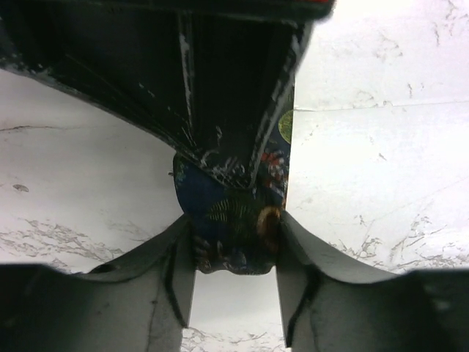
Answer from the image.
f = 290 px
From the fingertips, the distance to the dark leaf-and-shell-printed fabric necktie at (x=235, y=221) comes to 30 mm.
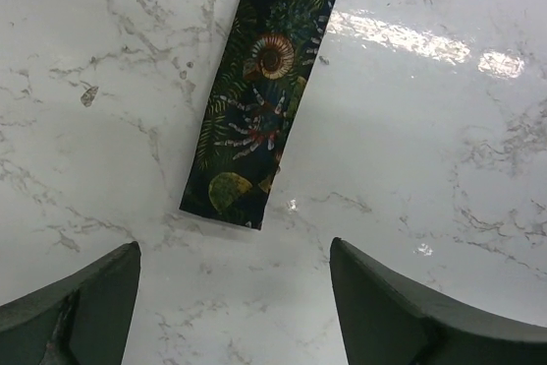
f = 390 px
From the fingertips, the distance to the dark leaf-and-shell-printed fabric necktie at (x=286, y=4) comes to 103 mm.
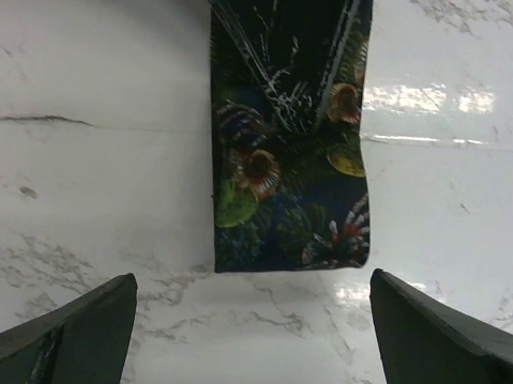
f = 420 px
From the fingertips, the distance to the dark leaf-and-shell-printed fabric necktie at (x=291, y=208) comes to 30 mm.
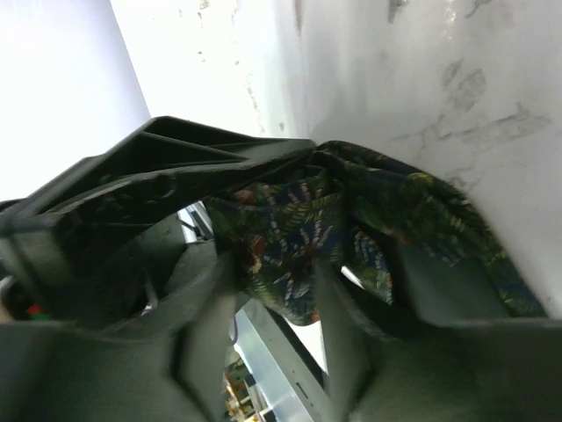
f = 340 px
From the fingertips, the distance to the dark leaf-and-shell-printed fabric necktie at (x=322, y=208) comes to 31 mm.
